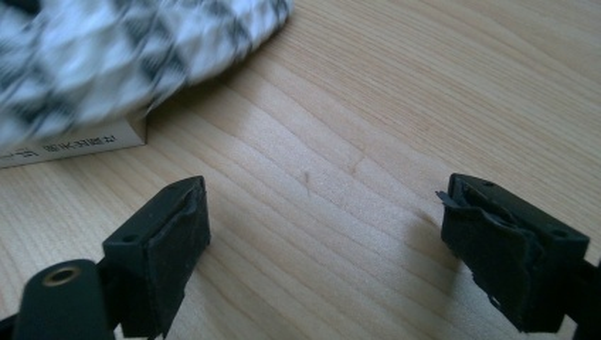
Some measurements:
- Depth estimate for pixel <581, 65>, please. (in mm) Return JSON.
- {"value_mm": 142}
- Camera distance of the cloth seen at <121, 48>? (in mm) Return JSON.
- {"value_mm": 94}
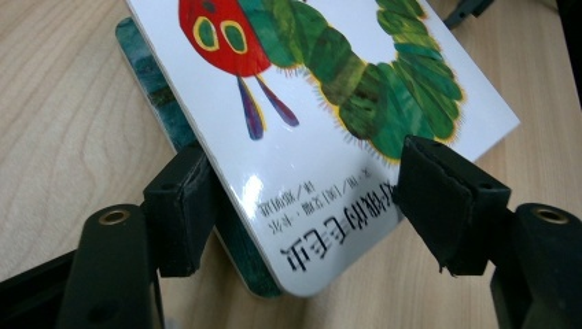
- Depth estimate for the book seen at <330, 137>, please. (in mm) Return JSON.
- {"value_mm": 100}
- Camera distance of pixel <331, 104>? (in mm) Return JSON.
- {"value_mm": 105}
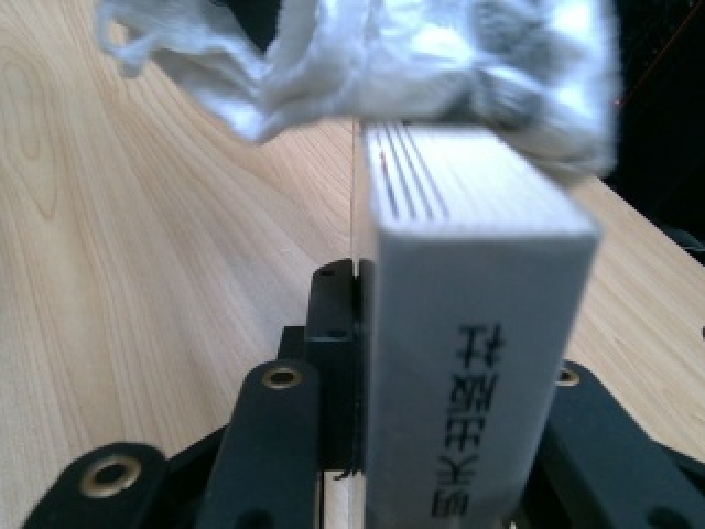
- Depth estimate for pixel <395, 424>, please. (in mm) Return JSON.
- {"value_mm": 55}
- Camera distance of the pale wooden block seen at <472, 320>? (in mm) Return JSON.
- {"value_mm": 47}
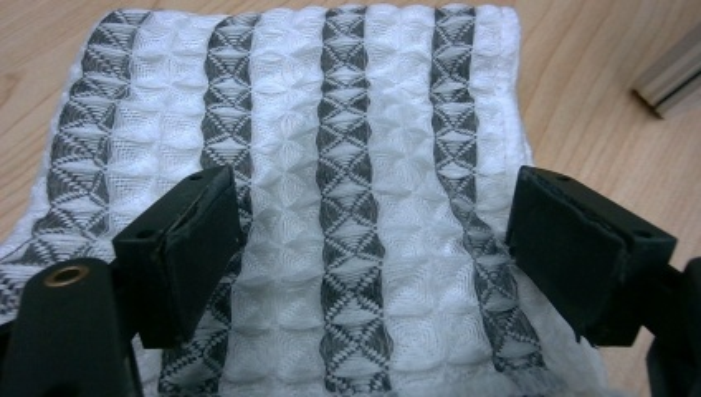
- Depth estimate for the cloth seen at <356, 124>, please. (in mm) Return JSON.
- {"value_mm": 120}
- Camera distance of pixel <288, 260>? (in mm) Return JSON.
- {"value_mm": 100}
